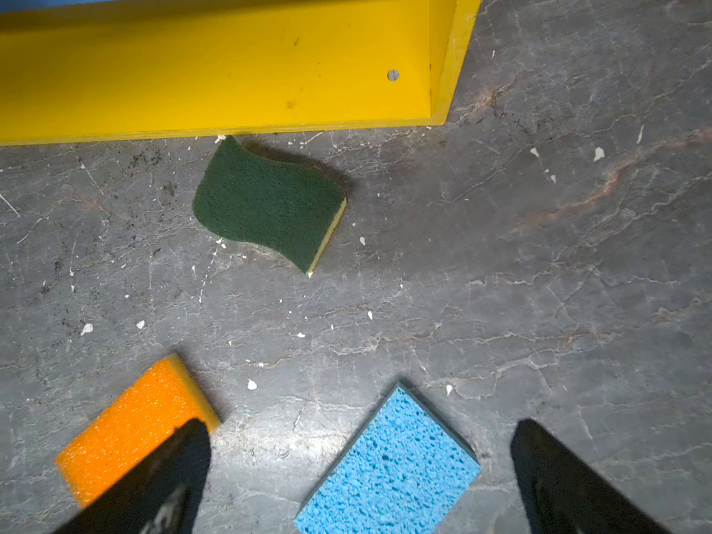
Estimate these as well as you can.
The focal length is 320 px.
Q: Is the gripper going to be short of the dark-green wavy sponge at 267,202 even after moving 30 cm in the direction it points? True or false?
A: False
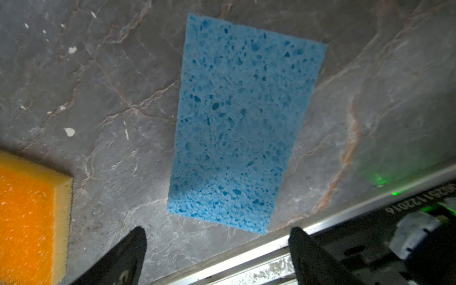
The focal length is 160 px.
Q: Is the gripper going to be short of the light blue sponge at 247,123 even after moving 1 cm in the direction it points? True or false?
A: True
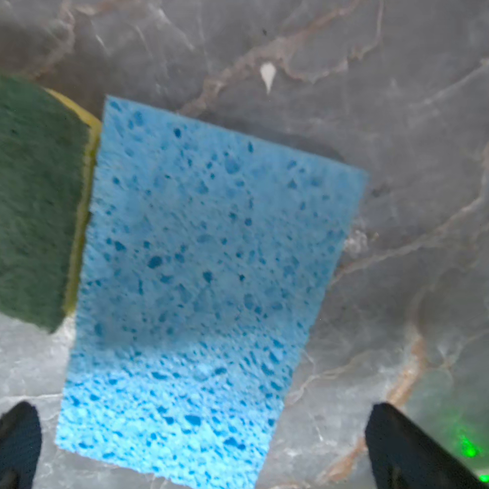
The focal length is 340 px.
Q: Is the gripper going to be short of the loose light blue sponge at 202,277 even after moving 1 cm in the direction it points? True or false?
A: True
